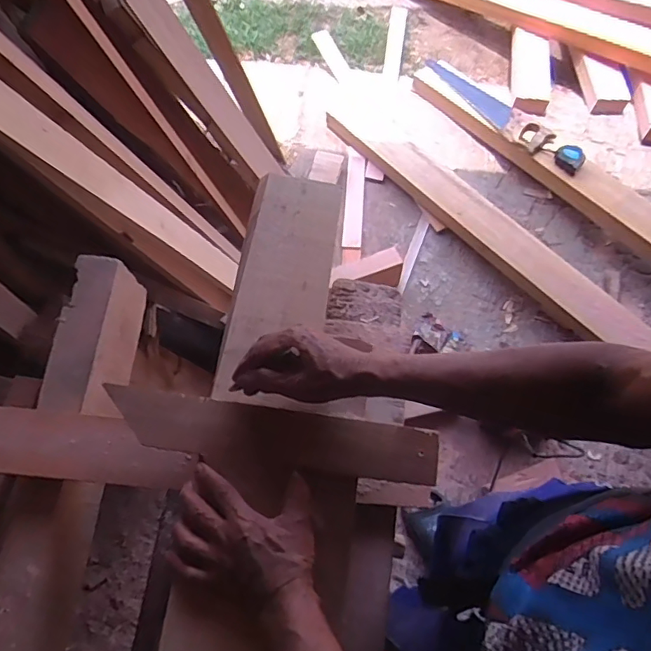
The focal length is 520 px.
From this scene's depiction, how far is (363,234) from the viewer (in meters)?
1.56

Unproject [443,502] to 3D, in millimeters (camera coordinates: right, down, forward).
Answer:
(296, 444, 1307)

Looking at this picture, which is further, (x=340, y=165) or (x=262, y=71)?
(x=262, y=71)

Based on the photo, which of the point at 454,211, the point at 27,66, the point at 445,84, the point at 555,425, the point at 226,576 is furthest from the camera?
the point at 445,84

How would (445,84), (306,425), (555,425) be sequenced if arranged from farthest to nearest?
(445,84) → (306,425) → (555,425)

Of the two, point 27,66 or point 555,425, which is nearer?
point 555,425

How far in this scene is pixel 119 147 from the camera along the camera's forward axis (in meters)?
0.84

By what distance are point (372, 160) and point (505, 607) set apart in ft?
4.69

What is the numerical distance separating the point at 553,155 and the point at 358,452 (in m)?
1.37

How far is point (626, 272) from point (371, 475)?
1328 mm

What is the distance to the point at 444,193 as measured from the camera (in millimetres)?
1518

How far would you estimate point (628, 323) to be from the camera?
1411 millimetres

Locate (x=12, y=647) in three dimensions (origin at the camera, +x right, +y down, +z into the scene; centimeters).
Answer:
(-36.0, 37.0, 59.9)

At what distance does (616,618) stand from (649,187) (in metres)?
1.75

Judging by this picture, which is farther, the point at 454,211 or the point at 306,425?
the point at 454,211

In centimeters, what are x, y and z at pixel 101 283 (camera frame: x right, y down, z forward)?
(-31.6, -5.9, 73.5)

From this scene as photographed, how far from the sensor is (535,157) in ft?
5.21

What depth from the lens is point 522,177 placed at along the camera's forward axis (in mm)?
1644

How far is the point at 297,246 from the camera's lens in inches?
26.13

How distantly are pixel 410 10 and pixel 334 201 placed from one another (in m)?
1.73

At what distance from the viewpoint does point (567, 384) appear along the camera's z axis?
0.44 metres

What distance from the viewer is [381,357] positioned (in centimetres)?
51.4

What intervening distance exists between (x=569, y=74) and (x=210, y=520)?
6.583 feet
